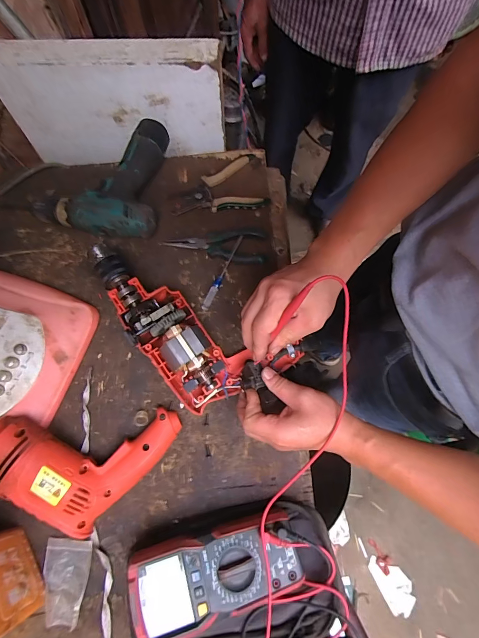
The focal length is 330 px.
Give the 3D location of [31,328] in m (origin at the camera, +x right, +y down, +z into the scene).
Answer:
(-0.273, 0.012, 0.429)

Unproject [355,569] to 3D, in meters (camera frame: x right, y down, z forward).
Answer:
(0.387, 0.836, 1.091)

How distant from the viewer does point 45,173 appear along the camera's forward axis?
554 millimetres

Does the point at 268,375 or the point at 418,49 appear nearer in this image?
the point at 268,375

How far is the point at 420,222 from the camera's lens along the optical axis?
0.379 meters

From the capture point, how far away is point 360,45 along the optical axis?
1.971 feet

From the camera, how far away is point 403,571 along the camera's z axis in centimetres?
109.6

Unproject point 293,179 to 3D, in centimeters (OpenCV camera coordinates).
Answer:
(24.0, -62.4, 146.2)

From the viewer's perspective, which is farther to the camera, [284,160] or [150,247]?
[284,160]

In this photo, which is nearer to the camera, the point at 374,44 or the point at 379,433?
the point at 379,433

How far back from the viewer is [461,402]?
0.344 meters

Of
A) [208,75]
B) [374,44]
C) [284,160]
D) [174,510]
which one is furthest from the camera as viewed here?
[284,160]

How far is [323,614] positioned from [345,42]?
0.886 m

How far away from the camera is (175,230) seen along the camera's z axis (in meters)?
0.522

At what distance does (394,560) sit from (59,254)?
136.2 cm

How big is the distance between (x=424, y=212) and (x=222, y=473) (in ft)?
1.319

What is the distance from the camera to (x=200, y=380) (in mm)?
423

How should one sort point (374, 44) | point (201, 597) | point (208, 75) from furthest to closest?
1. point (374, 44)
2. point (208, 75)
3. point (201, 597)

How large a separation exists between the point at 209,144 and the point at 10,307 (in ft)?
1.453

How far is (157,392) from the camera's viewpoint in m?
0.452

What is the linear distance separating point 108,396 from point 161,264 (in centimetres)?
20.8

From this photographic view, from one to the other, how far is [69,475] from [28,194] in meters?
0.449

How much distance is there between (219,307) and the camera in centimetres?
48.5
